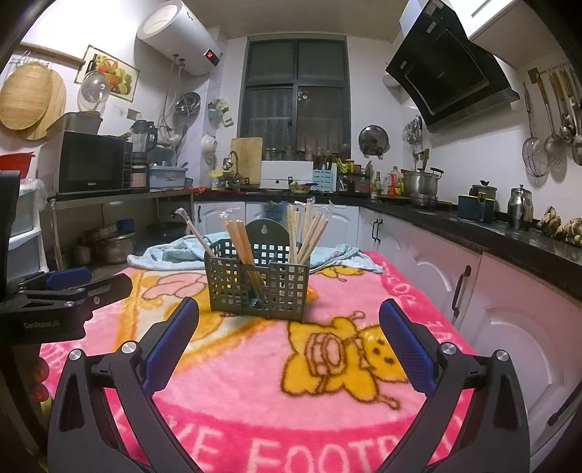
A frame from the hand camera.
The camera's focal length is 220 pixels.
Is pixel (198, 265) located more distant from the camera compared to pixel (288, 279)? Reply YES or NO.
Answer: YES
Tell me the distance from the viewpoint to pixel (151, 106). Roughly is fine.
Answer: 4 feet
If I'm looking through this camera, how far away is pixel (219, 106)? Roughly is fine.
Answer: 6 feet
Compute the norm of the vector from pixel (343, 123) to pixel (198, 265). Roughly is fine.
Answer: 7 feet
Determine the distance from pixel (151, 106) to pixel (288, 279). Roughly is fine.
Answer: 6 feet
